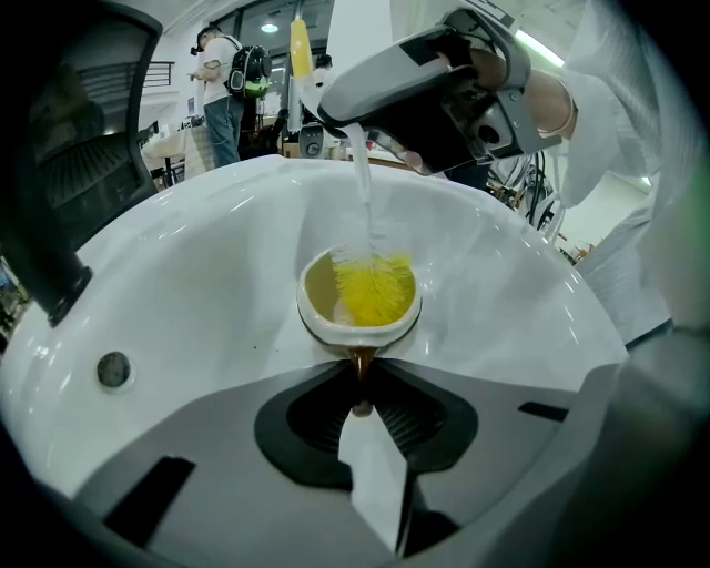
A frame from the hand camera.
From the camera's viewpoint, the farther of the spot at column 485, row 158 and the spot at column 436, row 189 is the spot at column 436, row 189.
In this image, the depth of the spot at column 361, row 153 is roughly 98 millimetres.
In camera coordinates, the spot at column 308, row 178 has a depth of 190 millimetres.
